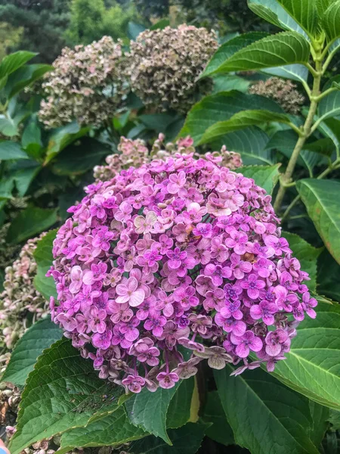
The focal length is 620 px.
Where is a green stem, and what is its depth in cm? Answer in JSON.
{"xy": [301, 138], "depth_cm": 54.0}
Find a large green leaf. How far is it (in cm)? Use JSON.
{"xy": [269, 53], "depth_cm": 47.3}
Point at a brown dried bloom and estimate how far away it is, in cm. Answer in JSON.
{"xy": [157, 152], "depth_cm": 54.1}
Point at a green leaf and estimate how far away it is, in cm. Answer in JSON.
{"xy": [264, 413], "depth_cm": 45.4}
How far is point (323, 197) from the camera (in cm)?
50.1
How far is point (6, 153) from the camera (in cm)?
64.8
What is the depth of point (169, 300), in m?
0.368
